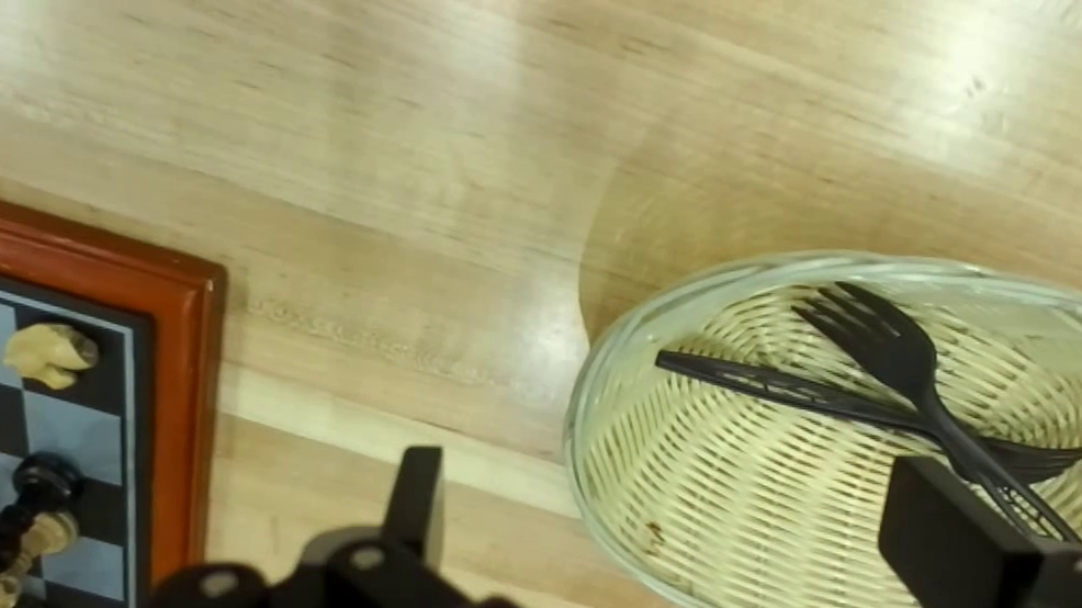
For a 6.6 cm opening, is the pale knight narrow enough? Yes.
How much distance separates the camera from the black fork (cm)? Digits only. 28.0
